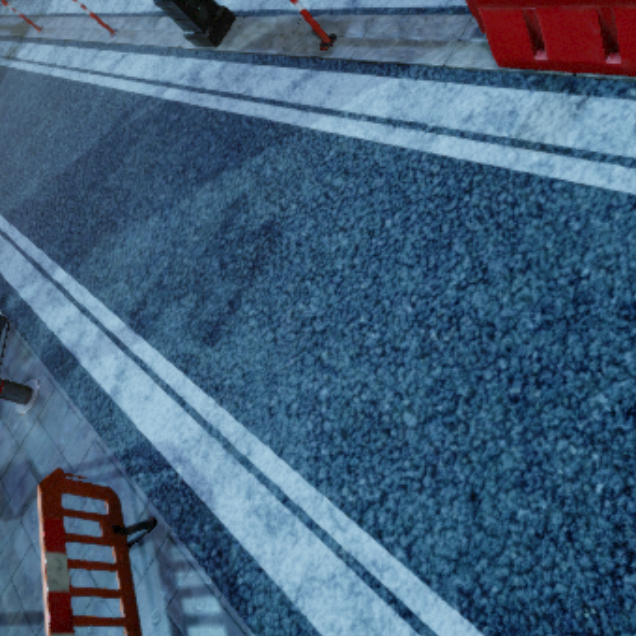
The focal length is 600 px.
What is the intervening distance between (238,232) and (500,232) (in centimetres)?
287

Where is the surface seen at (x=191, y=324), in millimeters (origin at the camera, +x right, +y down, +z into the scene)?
(-1289, 56, 6107)

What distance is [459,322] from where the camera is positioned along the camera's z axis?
14.1 feet

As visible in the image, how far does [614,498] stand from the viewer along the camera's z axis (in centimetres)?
331

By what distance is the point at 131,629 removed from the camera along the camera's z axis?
15.3 ft

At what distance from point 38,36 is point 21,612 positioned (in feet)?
40.8

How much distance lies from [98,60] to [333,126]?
679cm

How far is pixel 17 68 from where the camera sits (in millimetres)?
13516

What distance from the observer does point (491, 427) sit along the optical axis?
387cm

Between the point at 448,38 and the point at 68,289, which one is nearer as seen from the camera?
the point at 448,38

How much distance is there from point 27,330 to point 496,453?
22.4ft

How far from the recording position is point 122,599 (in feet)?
15.7

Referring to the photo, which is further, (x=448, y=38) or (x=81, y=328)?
(x=81, y=328)

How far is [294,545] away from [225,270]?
2.85 metres

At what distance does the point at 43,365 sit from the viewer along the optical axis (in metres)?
7.59

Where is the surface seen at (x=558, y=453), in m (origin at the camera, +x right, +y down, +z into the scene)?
(1.42, 0.79, 3.57)

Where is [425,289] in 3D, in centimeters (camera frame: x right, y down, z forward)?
(82, -23, 456)

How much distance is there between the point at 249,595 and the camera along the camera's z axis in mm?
4481

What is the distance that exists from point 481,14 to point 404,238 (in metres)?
1.80

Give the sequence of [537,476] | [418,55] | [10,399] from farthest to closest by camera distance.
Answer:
[10,399] > [418,55] > [537,476]

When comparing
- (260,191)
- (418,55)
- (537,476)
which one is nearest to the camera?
(537,476)

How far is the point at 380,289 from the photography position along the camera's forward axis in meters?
4.82

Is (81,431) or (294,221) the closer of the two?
(294,221)
